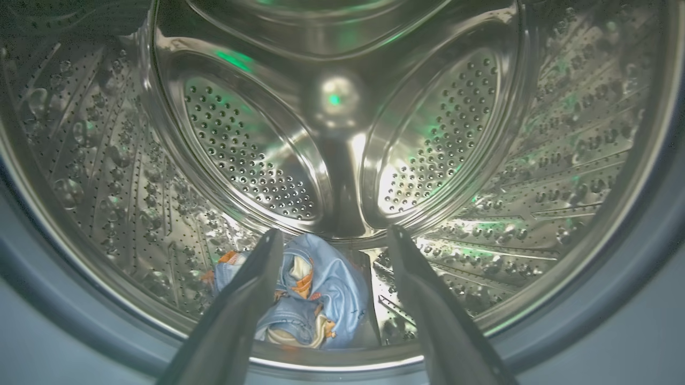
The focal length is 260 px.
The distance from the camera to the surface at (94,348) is 13.9 cm.
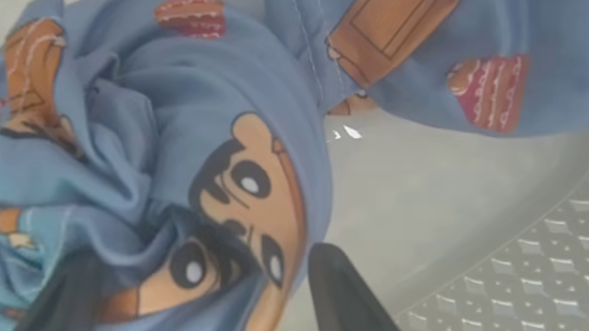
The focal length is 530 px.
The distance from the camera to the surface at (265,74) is 13.8 cm.
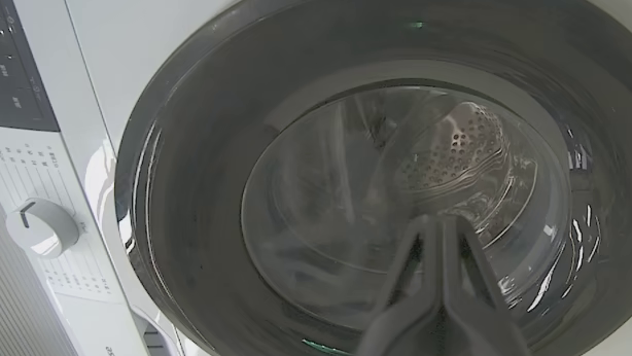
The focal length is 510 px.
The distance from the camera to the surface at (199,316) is 49.6 cm.
